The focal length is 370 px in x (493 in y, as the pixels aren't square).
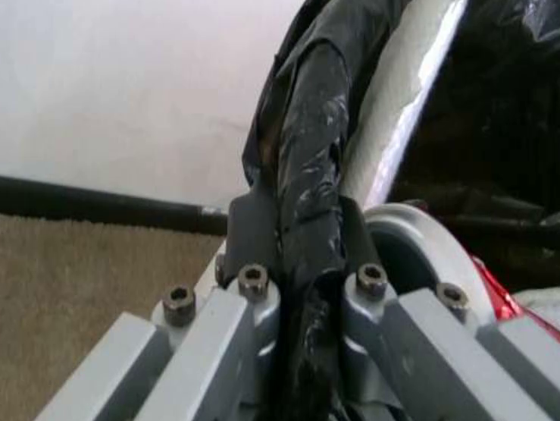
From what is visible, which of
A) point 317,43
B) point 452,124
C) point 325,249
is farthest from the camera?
point 452,124

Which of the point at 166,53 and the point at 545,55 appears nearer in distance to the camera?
the point at 545,55

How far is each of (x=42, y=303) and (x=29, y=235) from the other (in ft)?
0.227

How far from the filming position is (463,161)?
0.204 meters

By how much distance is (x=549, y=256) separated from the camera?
0.207 m

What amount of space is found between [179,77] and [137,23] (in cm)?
6.4

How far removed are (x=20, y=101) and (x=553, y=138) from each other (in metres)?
0.420

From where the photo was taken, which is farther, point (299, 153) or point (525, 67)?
point (525, 67)

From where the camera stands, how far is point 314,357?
0.277ft

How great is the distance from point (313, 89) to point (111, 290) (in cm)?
45.7

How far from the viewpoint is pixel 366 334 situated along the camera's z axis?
3.31 inches

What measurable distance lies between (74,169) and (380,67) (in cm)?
41.9

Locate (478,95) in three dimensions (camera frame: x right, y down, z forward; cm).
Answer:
(9.5, -4.2, 18.2)

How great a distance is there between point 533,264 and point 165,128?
349 millimetres

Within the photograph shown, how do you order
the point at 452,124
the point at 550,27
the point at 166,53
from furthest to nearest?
the point at 166,53 → the point at 452,124 → the point at 550,27

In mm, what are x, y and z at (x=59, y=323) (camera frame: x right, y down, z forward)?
(-270, 103, 434)

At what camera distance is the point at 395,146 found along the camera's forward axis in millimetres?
115

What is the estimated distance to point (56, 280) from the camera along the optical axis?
1.465 feet

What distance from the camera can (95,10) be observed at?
0.947ft

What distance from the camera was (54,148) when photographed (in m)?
0.394

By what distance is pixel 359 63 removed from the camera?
0.114 metres

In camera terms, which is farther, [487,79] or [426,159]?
[426,159]

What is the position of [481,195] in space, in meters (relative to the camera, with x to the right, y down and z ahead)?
(0.110, -0.007, 0.210)
